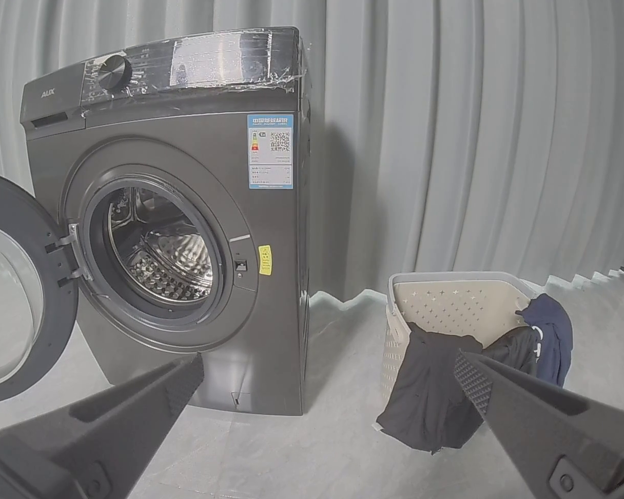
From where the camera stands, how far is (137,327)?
0.54 meters

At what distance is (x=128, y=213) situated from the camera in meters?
0.73

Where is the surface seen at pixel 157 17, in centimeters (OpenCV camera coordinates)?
(-57.9, -82.9, 67.7)

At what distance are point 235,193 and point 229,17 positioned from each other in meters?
0.75

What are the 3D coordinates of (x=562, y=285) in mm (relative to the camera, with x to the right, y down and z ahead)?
(1368, 232, 1118)

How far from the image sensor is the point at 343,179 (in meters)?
0.91

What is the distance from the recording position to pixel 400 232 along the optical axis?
1003 mm

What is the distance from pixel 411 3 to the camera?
651mm

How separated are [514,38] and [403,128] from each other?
595 mm

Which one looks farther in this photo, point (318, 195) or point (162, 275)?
point (318, 195)

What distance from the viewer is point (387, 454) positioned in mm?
547

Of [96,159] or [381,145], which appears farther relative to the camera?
[381,145]

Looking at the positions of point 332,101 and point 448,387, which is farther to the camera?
point 332,101

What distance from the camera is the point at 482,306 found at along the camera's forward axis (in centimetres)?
68.0

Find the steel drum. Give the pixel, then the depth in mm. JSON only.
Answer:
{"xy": [162, 250], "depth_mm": 760}

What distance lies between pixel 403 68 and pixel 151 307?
1.04m

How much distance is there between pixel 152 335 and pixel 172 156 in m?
0.41

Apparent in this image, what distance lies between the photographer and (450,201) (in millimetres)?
939
